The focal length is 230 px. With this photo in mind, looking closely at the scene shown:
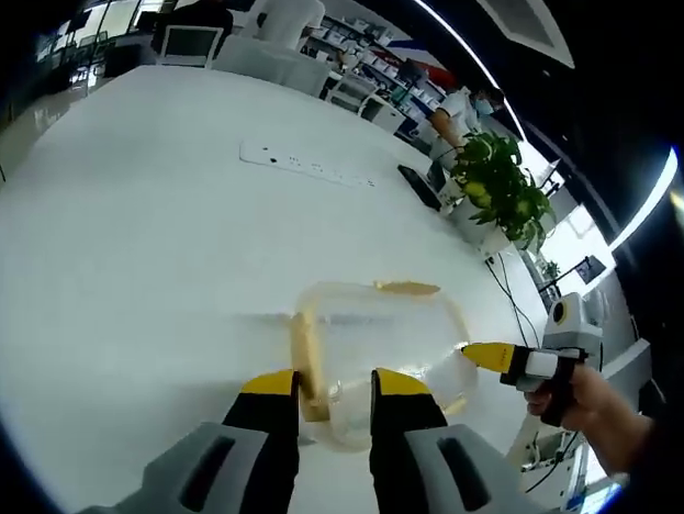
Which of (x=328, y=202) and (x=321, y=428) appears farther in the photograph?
(x=328, y=202)

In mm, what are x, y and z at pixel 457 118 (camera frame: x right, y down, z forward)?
(703, -850, 1102)

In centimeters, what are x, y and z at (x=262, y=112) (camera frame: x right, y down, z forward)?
(-17.5, -32.8, 43.0)

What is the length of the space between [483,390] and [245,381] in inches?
14.18

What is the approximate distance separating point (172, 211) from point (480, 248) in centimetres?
70.4

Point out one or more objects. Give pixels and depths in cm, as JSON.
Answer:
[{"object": "white table", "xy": [142, 246], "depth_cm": 15.1}]

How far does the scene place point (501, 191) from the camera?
1.604 ft

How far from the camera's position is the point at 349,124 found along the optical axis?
2.306ft

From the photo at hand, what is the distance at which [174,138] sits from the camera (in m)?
0.244

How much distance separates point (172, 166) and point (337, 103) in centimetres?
291.4

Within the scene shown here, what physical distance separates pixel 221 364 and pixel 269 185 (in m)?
0.230

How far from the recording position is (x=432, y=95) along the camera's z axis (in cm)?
412.1

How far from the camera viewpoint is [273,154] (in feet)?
1.125

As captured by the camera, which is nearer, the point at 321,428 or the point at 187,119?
the point at 321,428

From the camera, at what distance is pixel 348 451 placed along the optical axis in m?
0.146

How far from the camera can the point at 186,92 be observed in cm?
34.1

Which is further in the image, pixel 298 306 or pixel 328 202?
pixel 328 202

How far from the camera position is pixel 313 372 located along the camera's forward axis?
0.114m
